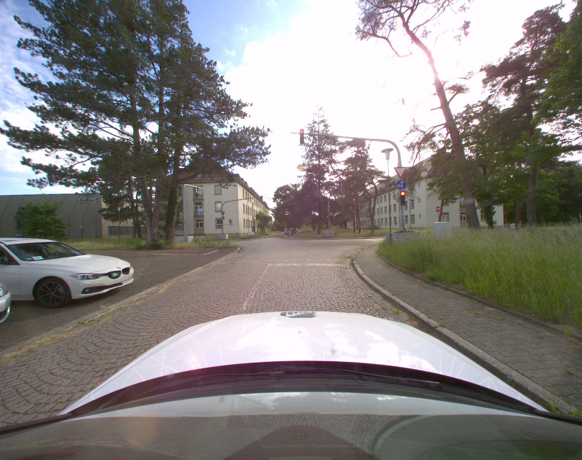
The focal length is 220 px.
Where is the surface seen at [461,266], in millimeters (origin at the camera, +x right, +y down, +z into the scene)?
(3700, 838, 4831)

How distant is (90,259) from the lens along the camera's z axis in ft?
17.6

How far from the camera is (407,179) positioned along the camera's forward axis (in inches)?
603

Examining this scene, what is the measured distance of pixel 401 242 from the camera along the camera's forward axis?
913cm

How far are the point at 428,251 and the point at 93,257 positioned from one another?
9563 millimetres

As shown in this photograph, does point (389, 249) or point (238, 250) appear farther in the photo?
point (238, 250)

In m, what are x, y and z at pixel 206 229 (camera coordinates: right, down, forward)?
(-18.60, 0.21, 45.58)

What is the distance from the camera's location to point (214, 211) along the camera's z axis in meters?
45.6

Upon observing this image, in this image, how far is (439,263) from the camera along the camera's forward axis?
6.06m

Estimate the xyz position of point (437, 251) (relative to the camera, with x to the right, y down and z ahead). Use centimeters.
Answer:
(415, 64, 634)

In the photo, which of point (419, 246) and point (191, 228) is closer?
point (419, 246)

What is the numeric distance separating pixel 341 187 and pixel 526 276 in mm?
25080

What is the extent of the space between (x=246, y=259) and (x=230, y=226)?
3587 centimetres

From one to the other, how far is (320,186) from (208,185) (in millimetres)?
23740

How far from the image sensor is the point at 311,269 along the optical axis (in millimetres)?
8253

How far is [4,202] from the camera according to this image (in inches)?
1775

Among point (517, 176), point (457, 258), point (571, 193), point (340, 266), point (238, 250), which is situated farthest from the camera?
point (571, 193)

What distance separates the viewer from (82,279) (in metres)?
4.77

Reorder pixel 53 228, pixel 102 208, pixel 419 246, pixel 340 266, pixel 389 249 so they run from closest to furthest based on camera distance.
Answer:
pixel 419 246
pixel 340 266
pixel 389 249
pixel 53 228
pixel 102 208

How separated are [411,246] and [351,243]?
1437 cm

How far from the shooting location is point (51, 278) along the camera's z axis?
4680mm

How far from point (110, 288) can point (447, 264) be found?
27.0 feet

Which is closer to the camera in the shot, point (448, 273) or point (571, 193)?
point (448, 273)
